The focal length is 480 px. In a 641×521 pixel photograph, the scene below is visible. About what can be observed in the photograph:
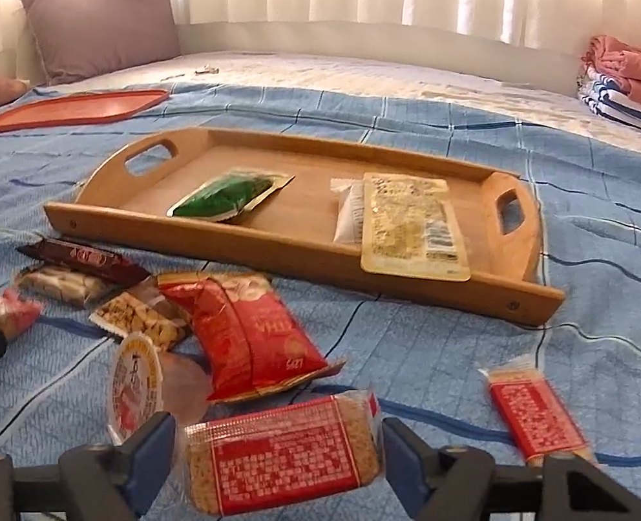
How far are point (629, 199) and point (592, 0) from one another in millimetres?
1281

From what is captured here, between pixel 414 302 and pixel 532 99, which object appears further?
pixel 532 99

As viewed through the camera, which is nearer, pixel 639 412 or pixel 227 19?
pixel 639 412

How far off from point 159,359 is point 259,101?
70.9 cm

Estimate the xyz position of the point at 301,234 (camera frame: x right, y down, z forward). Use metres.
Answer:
(-0.014, -0.019, 0.349)

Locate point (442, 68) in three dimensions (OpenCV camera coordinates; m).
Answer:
(0.435, -0.681, 1.574)

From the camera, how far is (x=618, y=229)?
0.412 metres

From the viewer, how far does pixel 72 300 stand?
0.846 ft

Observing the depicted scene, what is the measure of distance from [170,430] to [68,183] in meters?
0.404

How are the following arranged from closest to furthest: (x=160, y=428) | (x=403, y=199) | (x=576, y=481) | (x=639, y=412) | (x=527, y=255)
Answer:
(x=576, y=481) < (x=160, y=428) < (x=639, y=412) < (x=527, y=255) < (x=403, y=199)

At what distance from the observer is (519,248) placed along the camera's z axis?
31.4cm

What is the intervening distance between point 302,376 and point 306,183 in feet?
0.853

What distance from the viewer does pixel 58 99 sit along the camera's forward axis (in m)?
0.915

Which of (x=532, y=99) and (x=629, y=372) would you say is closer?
(x=629, y=372)

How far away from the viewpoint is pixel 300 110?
0.679m

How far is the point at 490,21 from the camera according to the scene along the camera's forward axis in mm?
1423

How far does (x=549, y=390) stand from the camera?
21.7 cm

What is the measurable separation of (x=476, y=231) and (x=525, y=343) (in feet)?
0.458

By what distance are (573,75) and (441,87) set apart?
2.198 ft

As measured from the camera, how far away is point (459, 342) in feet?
0.833

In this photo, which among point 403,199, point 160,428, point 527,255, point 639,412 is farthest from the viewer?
point 403,199

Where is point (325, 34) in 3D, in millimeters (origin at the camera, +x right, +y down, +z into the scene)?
(34, -829, 1634)

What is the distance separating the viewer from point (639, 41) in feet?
4.275
